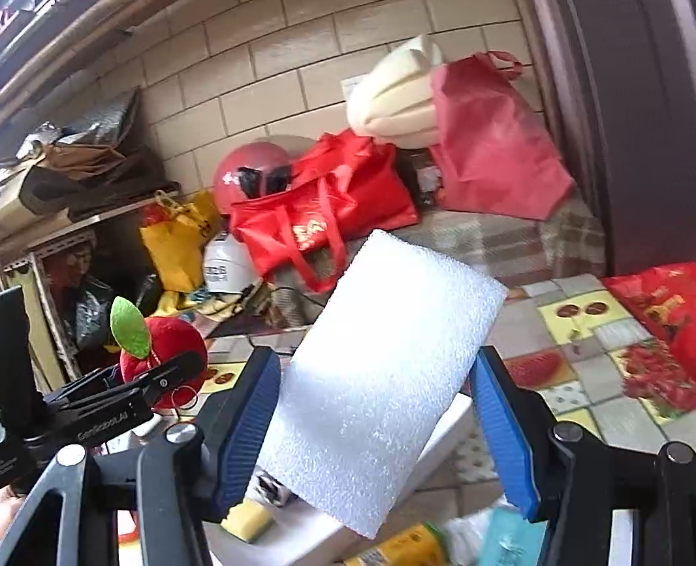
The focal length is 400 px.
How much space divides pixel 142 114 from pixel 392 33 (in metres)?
0.879

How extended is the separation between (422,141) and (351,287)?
0.820 m

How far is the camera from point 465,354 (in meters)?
0.110

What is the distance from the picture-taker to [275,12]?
3.242 ft

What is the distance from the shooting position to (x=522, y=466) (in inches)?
2.74

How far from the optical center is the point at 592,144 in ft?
2.229

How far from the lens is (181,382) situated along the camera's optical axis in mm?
247

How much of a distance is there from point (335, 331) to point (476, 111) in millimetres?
713

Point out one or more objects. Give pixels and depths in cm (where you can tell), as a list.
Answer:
- yellow sponge (248, 521): 32.6 cm
- worktop (627, 369): 38.7 cm
- teal packet (506, 552): 21.9 cm
- white box (313, 539)
- white foam sheet (385, 382): 11.5 cm
- yellow carton (398, 559): 23.8 cm

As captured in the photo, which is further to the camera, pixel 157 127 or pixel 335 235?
pixel 157 127

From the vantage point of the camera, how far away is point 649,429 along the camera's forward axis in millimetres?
295

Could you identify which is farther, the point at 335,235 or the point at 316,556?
the point at 335,235

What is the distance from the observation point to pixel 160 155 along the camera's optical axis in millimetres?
1210

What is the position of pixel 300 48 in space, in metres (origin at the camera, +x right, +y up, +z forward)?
(-0.148, 0.676, 1.018)

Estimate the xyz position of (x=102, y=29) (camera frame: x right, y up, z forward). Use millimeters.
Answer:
(-670, 642, 755)

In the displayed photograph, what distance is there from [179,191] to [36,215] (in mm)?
558

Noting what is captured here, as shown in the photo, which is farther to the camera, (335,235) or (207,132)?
(207,132)

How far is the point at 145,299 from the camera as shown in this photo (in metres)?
1.060
